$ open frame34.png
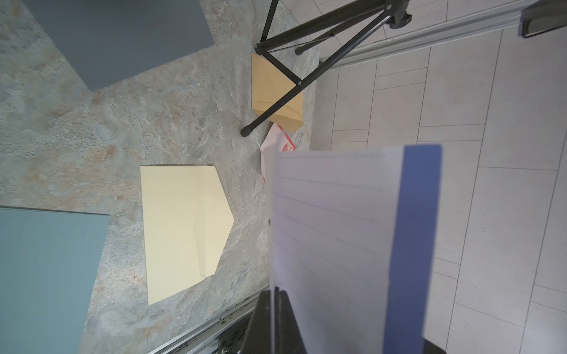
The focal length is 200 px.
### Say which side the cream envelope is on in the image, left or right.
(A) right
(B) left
B

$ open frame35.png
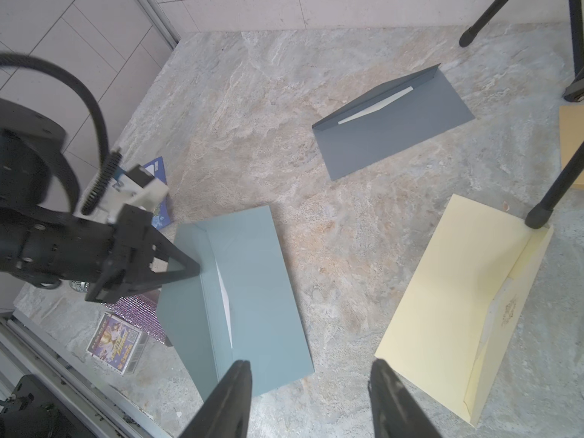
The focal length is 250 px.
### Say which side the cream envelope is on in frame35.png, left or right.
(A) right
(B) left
A

